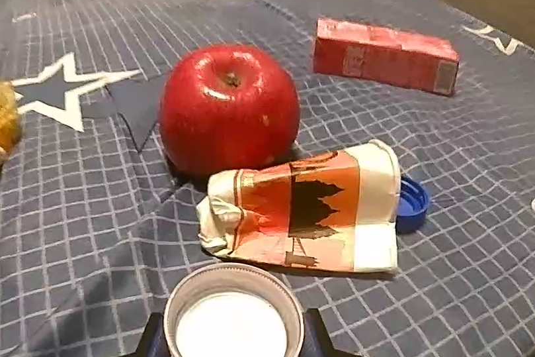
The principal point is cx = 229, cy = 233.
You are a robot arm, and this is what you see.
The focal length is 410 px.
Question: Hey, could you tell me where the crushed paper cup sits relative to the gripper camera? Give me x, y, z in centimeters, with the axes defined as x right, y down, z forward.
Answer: (2.6, -0.7, 16.8)

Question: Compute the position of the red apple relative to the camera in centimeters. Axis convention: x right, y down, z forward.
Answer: (-0.3, -5.7, 18.5)

